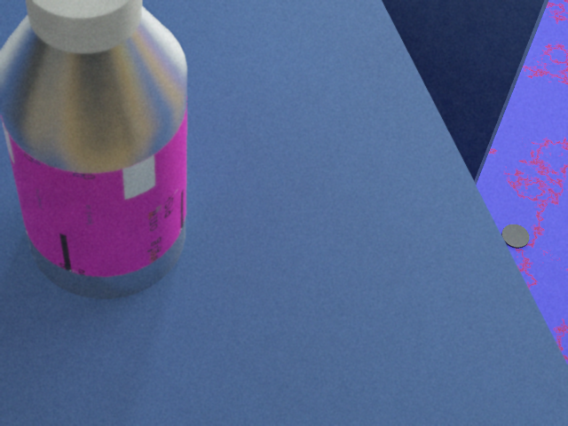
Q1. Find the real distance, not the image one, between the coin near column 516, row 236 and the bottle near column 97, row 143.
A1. Roughly 68 centimeters

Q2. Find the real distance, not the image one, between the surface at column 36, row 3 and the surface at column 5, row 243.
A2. Roughly 12 centimeters

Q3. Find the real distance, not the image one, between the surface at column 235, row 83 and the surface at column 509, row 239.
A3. Roughly 55 centimeters

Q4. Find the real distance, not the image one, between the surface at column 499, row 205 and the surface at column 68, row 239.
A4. Roughly 66 centimeters

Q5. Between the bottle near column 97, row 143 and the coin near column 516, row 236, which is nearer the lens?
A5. The bottle

